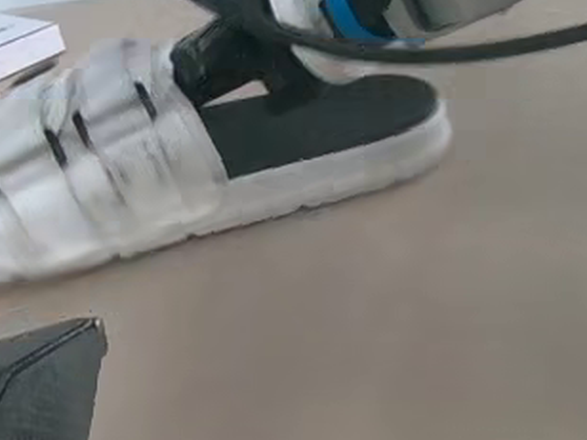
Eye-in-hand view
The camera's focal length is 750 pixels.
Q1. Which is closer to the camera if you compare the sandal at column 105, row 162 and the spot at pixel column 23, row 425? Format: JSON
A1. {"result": "spot at pixel column 23, row 425"}

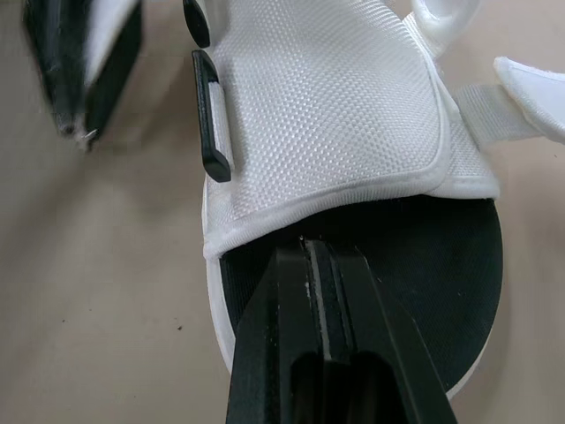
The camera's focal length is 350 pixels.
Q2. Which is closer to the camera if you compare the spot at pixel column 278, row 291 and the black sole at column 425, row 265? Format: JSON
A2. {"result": "spot at pixel column 278, row 291"}

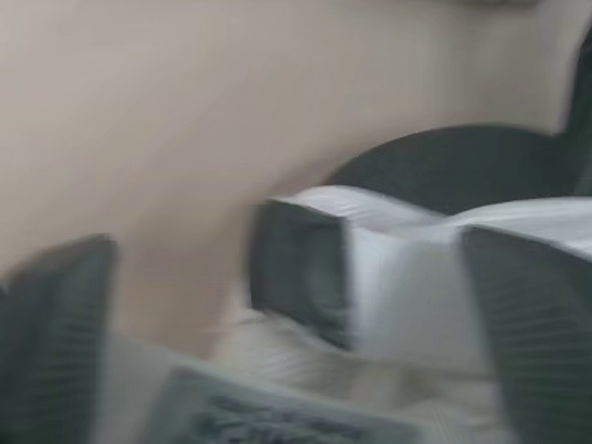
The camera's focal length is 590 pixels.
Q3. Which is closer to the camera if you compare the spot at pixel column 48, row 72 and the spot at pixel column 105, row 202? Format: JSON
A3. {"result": "spot at pixel column 105, row 202"}

